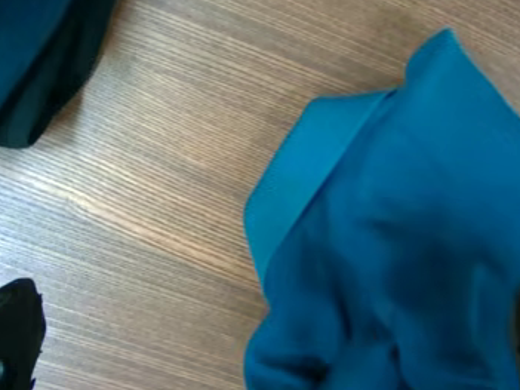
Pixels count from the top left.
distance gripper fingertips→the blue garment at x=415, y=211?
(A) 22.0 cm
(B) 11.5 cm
(A)
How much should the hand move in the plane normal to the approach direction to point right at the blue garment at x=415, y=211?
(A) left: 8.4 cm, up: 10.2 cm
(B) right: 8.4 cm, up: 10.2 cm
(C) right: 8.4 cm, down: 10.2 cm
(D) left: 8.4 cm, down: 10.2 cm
(C)
